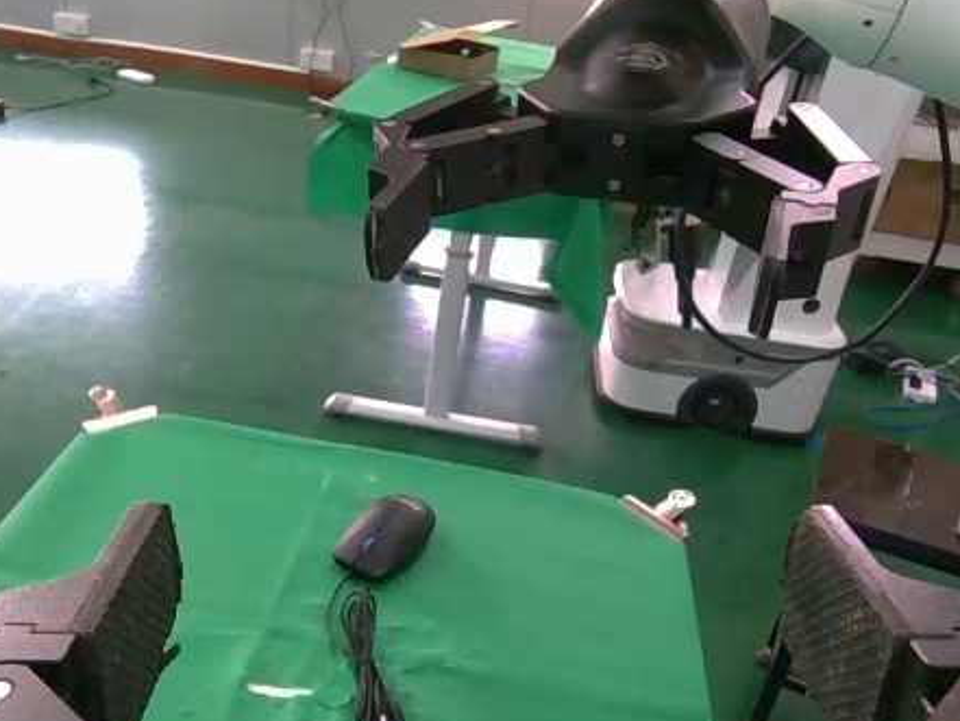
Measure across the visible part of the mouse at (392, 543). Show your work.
Actual size ~ 5.7 cm
Opposite edges: (361, 513), (411, 562)
Size in pixels = sqrt((411 - 361)**2 + (562 - 513)**2) = 70 px
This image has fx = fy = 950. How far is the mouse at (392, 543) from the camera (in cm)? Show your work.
Depth = focal length * actual size / size in pixels = 950 * 5.7 / 70 = 77.4 cm
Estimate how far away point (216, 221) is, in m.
2.967
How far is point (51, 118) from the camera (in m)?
3.714
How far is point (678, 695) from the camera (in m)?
0.683
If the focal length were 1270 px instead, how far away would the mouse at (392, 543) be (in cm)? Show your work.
Depth = focal length * actual size / size in pixels = 1270 * 5.7 / 70 = 103.4 cm
